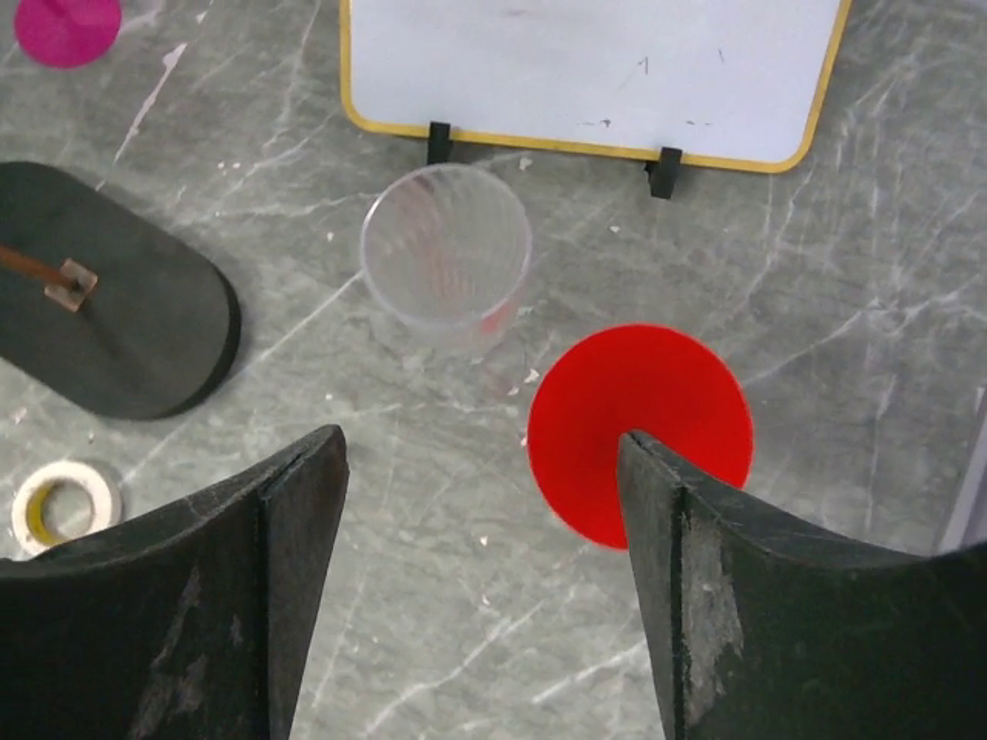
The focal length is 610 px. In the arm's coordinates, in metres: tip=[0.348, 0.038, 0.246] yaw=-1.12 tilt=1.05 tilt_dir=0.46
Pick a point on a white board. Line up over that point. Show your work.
White board: pixel (717, 80)
Spot straight below the gripper: (501, 456)
Offset right in the picture ≈ 0.131 m
Offset up in the picture ≈ 0.228 m
Picture right, in the arm's axes = (cos(yaw), sin(yaw)) = (cos(-1.12), sin(-1.12)) = (0.436, -0.900)
Picture up, in the arm's axes = (-sin(yaw), cos(yaw)) = (0.900, 0.436)
Move = offset right × picture right + offset up × picture up = 0.131 × (0.436, -0.900) + 0.228 × (0.900, 0.436) = (0.262, -0.018) m
Target = tip + move = (0.348, 0.038) + (0.262, -0.018) = (0.610, 0.020) m
Distance to move = √(0.262² + (-0.018)²) = 0.263 m
Lined up to begin with (within 0.02 m)? 0.263 ≥ 0.02, so no
